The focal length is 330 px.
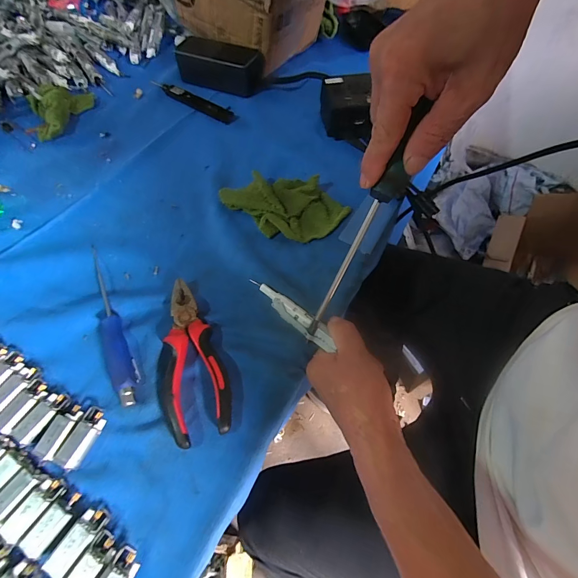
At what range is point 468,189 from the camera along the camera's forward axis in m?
0.935

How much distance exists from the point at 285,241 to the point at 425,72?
0.738ft

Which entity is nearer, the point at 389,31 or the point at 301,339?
the point at 389,31

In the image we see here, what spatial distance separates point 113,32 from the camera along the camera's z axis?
1.889 ft

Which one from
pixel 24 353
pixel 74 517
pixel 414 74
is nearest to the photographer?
pixel 414 74

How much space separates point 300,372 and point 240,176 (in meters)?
0.274

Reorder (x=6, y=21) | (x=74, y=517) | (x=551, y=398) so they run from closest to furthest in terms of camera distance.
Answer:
1. (x=74, y=517)
2. (x=551, y=398)
3. (x=6, y=21)

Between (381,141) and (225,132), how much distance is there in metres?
0.330

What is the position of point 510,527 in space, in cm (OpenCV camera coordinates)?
(20.5, 22.1, 30.9)

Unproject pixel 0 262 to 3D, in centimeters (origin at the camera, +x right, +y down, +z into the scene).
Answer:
(-32.5, -2.9, 37.6)

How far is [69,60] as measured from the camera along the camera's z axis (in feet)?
1.841

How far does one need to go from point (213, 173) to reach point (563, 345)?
43.0 centimetres

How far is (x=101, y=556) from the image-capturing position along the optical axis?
0.240 meters

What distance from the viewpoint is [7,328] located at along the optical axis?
339mm

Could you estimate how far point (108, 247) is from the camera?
1.266 ft

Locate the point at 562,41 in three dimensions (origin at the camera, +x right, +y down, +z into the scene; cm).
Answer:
(55.3, -50.0, 67.5)

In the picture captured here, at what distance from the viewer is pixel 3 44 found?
1.745ft

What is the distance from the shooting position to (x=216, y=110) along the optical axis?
50.0cm

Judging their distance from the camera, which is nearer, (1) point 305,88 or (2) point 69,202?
(2) point 69,202

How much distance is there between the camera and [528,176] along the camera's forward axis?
903 millimetres

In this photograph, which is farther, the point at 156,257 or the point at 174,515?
the point at 156,257

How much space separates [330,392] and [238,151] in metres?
0.350

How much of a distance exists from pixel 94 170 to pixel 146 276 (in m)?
0.201
